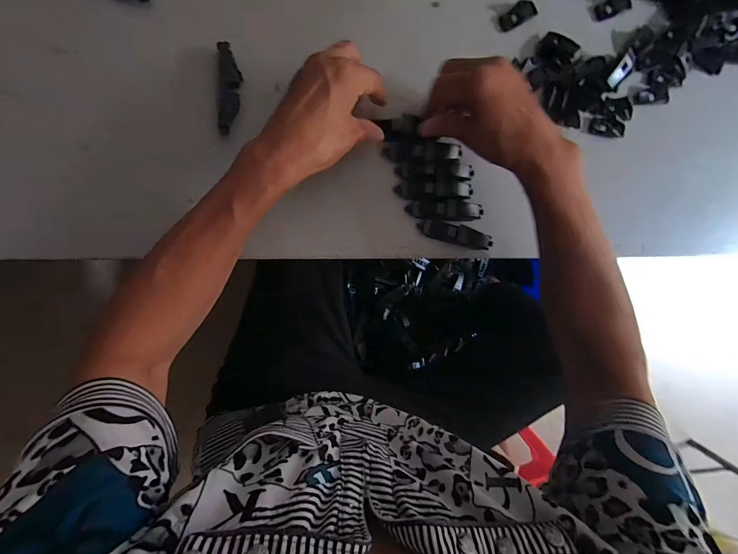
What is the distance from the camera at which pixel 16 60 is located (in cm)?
34.8

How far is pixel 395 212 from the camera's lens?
1.101 ft

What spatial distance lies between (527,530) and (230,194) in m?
0.31

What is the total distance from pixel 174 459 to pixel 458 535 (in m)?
0.20

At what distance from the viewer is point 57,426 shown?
0.602 ft

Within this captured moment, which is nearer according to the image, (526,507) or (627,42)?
(526,507)

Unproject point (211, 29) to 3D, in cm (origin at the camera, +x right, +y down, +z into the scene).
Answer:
(-15.4, -24.2, 30.3)

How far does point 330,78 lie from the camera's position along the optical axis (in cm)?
22.9

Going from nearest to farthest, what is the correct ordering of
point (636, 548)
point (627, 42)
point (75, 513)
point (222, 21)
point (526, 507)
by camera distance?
1. point (75, 513)
2. point (636, 548)
3. point (526, 507)
4. point (222, 21)
5. point (627, 42)

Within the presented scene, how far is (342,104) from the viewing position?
9.47 inches

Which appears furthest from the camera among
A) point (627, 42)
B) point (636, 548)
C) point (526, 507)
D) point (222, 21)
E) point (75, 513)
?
point (627, 42)

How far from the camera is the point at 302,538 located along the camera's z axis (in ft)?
0.54

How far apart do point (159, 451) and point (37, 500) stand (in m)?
0.06

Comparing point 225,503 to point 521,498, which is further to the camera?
point 521,498

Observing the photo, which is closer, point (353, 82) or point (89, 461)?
point (89, 461)

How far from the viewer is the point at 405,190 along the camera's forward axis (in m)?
0.33

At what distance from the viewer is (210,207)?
23.8 cm

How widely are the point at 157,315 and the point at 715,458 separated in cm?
164.3

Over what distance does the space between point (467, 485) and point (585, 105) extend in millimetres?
396

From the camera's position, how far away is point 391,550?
19.7 cm

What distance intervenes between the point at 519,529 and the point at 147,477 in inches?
9.12

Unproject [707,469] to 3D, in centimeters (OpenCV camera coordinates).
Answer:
(115.5, 65.6, 105.8)

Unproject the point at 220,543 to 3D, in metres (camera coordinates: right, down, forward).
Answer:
(-0.075, 0.135, 0.157)
